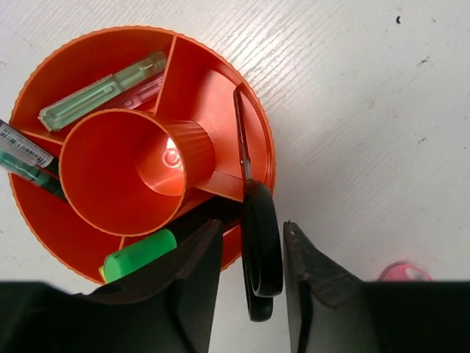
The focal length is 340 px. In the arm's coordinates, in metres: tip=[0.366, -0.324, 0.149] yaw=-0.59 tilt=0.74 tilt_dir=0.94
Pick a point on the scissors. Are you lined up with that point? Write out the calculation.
Scissors: pixel (262, 246)
Going straight down, the gripper lands at: (251, 228)
Error right in the image ≈ 0.004 m
Error up in the image ≈ -0.004 m
Image right, in the arm's axes = (cos(yaw), sin(yaw)) = (cos(-0.59), sin(-0.59)) = (0.831, -0.556)
Image up, in the arm's axes = (-sin(yaw), cos(yaw)) = (0.556, 0.831)
Move = error right * image right + error up * image up = 0.004 * (0.831, -0.556) + (-0.004) * (0.556, 0.831) = (0.001, -0.006) m
Goal = tip + move = (0.366, -0.324) + (0.001, -0.006) = (0.367, -0.330) m
Length of the move = sqrt(0.001^2 + (-0.006)^2) = 0.006 m
Lined up (within 0.02 m)? 0.006 < 0.02, so yes
